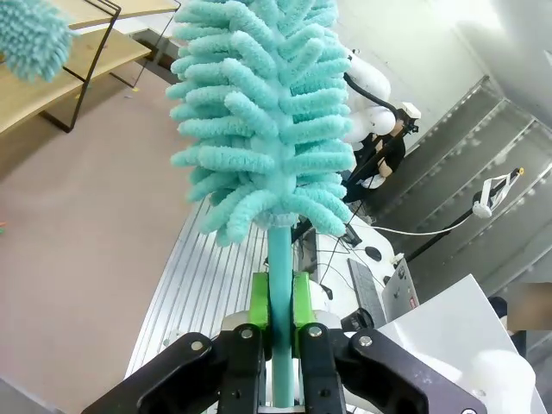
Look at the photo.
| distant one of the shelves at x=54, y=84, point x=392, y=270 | point x=392, y=270 |
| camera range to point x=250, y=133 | 104 mm |
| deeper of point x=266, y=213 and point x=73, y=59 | point x=73, y=59 |
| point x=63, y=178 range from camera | 604 mm |
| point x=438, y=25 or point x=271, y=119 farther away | point x=438, y=25 |
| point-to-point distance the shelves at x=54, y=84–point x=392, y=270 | 1550 mm |
